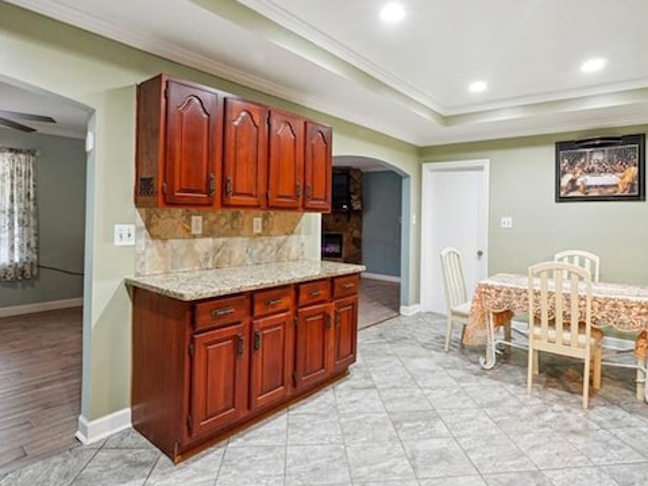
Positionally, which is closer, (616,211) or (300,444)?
(300,444)

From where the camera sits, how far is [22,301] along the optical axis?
5.49m

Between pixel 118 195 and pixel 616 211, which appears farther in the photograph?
pixel 616 211

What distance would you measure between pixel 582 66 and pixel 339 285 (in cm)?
275

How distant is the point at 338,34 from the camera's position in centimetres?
266

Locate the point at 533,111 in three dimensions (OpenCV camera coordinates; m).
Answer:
(2.26, -1.41, 3.85)

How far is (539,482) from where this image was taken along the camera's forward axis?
75.0 inches

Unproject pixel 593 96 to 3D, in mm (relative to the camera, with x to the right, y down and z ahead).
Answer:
(2666, -1447, 3492)

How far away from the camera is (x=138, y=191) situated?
2485 millimetres

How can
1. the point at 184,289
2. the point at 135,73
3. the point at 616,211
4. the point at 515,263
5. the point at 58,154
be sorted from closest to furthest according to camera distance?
the point at 184,289 → the point at 135,73 → the point at 616,211 → the point at 515,263 → the point at 58,154

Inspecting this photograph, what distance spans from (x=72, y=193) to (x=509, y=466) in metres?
6.34

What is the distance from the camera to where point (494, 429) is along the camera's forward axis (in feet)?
7.88

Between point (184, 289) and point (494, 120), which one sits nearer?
point (184, 289)

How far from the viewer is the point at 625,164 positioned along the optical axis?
3854mm

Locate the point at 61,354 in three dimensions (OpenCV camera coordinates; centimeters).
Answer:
(-253, 107, 391)

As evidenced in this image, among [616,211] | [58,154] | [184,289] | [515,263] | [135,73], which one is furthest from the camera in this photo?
[58,154]

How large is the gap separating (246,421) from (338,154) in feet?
8.71

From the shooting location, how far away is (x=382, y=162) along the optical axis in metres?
4.71

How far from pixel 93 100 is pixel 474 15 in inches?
94.6

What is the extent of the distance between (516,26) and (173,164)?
2414 millimetres

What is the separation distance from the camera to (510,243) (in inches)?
184

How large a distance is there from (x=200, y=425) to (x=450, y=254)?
9.32 feet

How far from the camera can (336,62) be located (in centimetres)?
294
